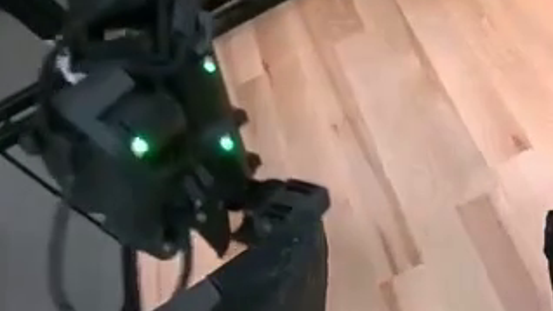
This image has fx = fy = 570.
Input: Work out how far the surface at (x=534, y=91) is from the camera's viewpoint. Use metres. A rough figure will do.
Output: 0.50
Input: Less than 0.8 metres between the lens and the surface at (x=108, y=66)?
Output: yes
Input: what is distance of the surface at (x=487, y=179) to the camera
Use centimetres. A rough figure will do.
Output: 48
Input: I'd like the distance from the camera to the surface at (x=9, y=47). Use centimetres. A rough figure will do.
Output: 267
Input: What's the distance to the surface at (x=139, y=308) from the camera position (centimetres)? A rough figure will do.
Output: 59
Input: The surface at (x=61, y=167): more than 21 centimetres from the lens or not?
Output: yes
